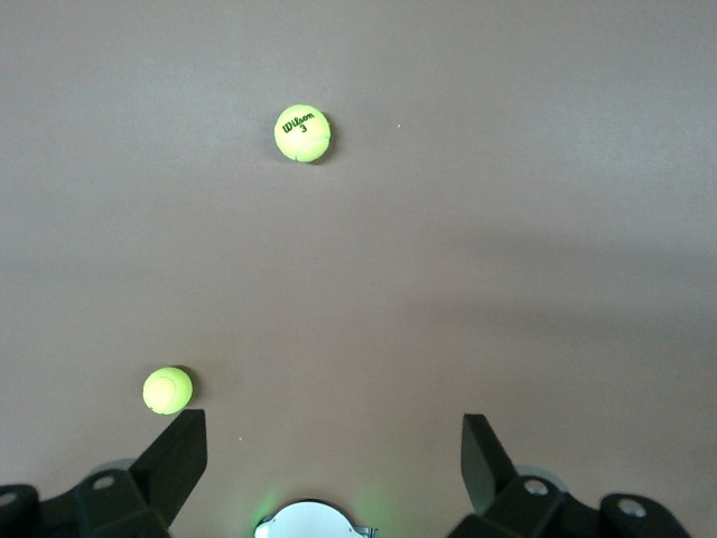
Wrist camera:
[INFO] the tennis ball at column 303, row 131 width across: 67 millimetres
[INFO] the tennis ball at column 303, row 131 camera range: 519 millimetres
